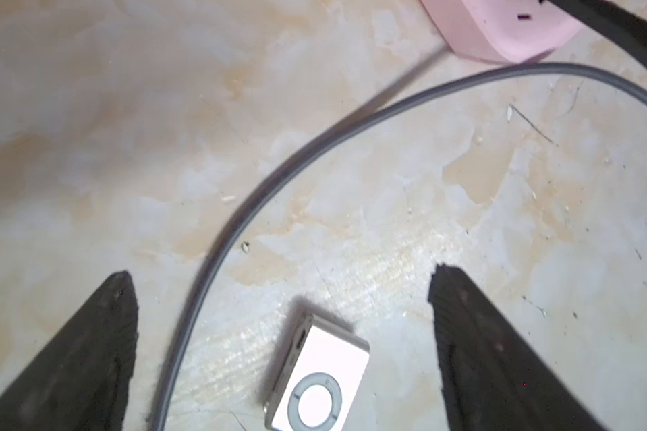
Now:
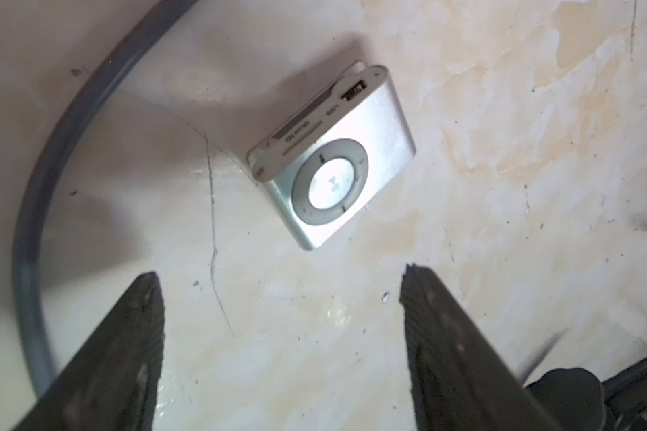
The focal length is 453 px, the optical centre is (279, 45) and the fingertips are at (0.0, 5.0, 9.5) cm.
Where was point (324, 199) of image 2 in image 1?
[316, 419]
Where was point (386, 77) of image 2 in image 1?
[313, 323]
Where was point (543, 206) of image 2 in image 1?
[561, 300]
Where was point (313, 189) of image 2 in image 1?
[303, 416]
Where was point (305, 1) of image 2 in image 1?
[249, 303]
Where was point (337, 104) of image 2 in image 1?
[294, 354]
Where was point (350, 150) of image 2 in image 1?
[314, 379]
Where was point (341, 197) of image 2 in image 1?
[328, 410]
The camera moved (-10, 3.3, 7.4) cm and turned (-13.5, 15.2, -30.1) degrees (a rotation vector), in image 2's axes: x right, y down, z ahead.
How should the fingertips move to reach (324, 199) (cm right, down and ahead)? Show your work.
Same point in image 1: (316, 419)
Lens distortion: small
Corrected for the turn = (316, 419) rotated by (13.5, -15.2, 30.1) degrees = (50, 229)
Shift in x = 50 − 324 = -274 px
Pixels from centre = 50 − 279 = -229 px
Depth = (focal length × move right − pixels from centre × move ahead) ÷ shift = (453 × (-10) − (-229) × 7.4) ÷ (-274) = (-4530 − (-1694.6)) ÷ (-274) = -2835.4 ÷ (-274) = 10.3 cm
Right of the camera ≈ 1.0 cm
Down from the camera ≈ 3.3 cm
Offset = (right, down, depth) − fingertips = (1.0, 3.3, 10.3) − (0.0, 5.0, 9.5) = (1.0, -1.7, 0.8) cm
Would the fingertips close on that exact spot? no
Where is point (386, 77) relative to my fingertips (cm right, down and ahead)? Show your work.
Same point in image 1: (313, 323)
Lens distortion: small
Corrected for the turn = (313, 323) rotated by (13.5, -15.2, 30.1) degrees = (88, 158)
Shift in x = 88 − 386 = -298 px
Pixels from centre = 88 − 279 = -191 px
Depth = (focal length × move right − pixels from centre × move ahead) ÷ shift = (453 × (-10) − (-191) × 7.4) ÷ (-298) = (-4530 − (-1413.4)) ÷ (-298) = -3116.6 ÷ (-298) = 10.5 cm
Right of the camera = (x − centre x) × depth ÷ focal length = (386 − 279) × 10.5 ÷ 453 = 2.5 cm
Down from the camera = (y − centre y) × depth ÷ focal length = (77 − 45) × 10.5 ÷ 453 = 0.7 cm
Offset = (right, down, depth) − fingertips = (2.5, 0.7, 10.5) − (0.0, 5.0, 9.5) = (2.5, -4.3, 1.0) cm
Would the fingertips close on that exact spot? no
